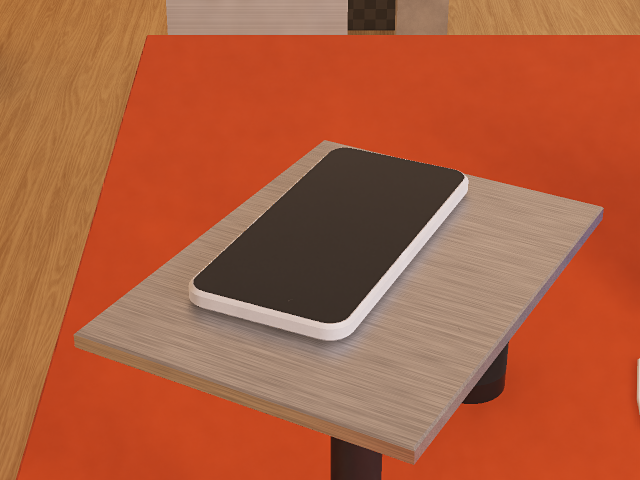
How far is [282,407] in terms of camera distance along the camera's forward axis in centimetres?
48.5

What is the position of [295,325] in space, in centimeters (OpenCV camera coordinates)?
(-1.0, 3.4, 52.1)

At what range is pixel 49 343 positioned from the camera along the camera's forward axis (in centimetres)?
208.5

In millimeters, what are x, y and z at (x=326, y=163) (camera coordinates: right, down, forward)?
(3, -37, 639)

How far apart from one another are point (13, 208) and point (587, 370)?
1751 mm

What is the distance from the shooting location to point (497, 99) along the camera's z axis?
4.297ft

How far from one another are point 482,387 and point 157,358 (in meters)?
0.399

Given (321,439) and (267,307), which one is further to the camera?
(321,439)

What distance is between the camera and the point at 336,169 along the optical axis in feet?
2.077

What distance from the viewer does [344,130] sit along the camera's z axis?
1.245m

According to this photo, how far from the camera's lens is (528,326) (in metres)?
0.954

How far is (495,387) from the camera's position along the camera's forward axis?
873 millimetres

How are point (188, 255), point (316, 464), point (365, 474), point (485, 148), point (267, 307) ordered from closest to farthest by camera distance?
1. point (267, 307)
2. point (188, 255)
3. point (365, 474)
4. point (316, 464)
5. point (485, 148)

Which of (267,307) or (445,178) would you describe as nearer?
(267,307)

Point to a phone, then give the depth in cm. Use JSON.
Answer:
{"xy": [330, 244], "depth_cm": 57.0}

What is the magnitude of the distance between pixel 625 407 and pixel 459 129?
1.445 ft

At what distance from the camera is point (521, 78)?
1.357m

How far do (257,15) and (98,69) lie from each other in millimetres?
1086
